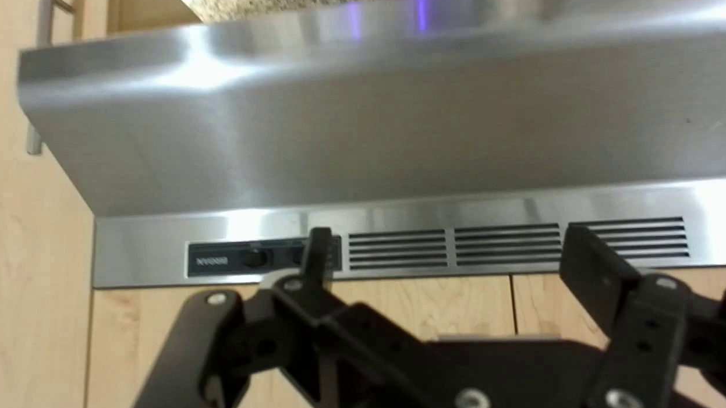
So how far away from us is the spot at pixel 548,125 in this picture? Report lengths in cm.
27.2 cm

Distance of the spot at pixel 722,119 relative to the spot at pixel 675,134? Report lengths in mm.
24 mm

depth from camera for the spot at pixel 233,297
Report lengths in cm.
10.9 cm

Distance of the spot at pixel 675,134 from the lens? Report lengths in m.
0.274 m

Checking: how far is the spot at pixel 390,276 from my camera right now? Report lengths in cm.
35.2 cm

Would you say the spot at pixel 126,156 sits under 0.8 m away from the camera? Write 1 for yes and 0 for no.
1

